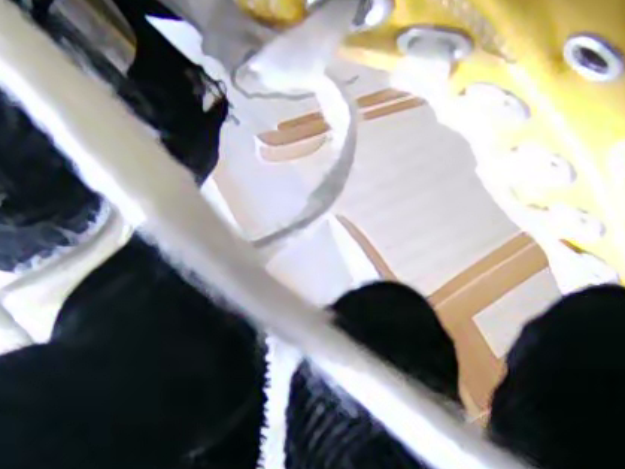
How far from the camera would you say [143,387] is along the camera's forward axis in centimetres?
7.5

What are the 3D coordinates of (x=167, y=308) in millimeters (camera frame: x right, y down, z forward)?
(-15, 8, 83)

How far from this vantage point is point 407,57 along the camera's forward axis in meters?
0.12

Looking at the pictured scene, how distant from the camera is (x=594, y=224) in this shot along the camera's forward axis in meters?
0.14

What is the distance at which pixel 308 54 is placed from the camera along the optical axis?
0.354ft

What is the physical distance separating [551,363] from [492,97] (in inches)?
1.79

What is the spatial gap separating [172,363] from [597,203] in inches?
3.42

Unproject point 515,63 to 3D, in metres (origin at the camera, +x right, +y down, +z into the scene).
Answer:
(0.027, -0.023, 0.113)

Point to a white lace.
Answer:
[233, 265]

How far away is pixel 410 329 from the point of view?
10.6 cm

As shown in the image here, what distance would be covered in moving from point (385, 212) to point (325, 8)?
386 millimetres

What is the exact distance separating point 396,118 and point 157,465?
1.517ft

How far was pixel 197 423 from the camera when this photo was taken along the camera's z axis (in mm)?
77

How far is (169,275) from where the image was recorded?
87 millimetres

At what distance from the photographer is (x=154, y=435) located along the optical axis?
73 mm
